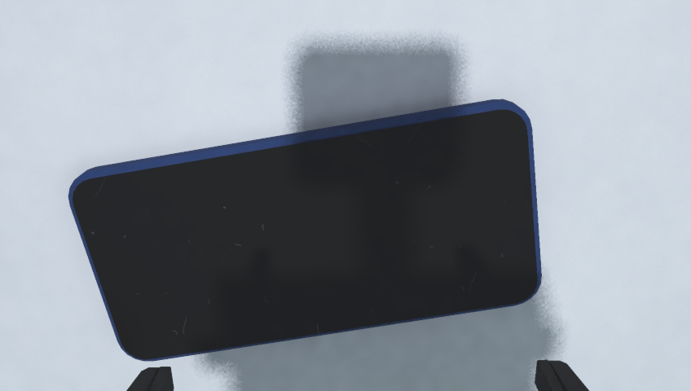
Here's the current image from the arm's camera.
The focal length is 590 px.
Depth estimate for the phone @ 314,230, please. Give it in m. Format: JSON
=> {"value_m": 0.195}
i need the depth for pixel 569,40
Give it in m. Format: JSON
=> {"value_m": 0.183}
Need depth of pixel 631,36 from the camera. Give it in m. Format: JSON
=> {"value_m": 0.183}
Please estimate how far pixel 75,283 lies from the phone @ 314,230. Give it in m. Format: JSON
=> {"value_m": 0.089}
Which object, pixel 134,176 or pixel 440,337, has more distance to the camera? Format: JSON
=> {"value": "pixel 440,337"}
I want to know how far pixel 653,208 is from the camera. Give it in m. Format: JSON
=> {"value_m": 0.202}
